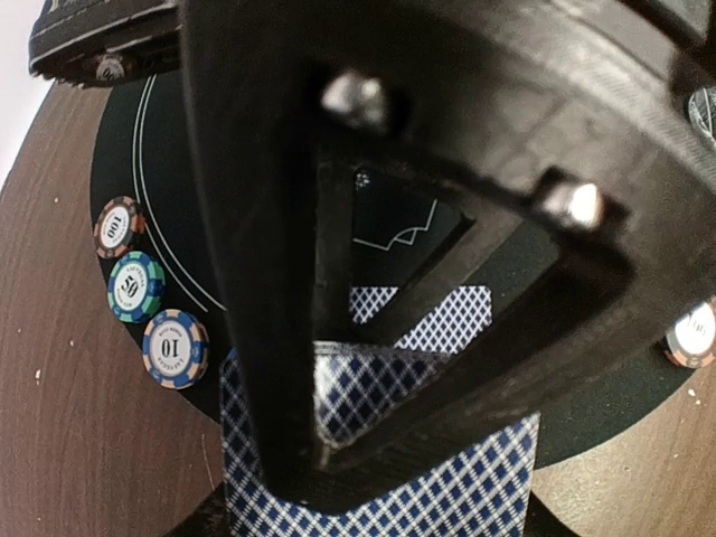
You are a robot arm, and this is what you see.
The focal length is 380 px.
**Give me the depth of pixel column 407, row 292. [mm]**
Approximately 107 mm

**How far does pixel column 582, row 396 lie from the point of view of this shot (mm)?**
Approximately 142 mm

**Who's farther from the camera here, pixel column 606, row 469 or pixel column 63, row 222?**
Pixel column 63, row 222

**which is deeper pixel column 113, row 135 or pixel column 156, row 365**
Pixel column 113, row 135

**Can you tell how far pixel column 401, row 192 is from the camera (mm)?**
Approximately 174 mm

**Pixel column 113, row 135 and pixel column 156, row 365: distance (mm)?**
Approximately 180 mm

**Tell me the distance between pixel column 401, row 192 and pixel column 582, row 396. [mm]**
Approximately 126 mm

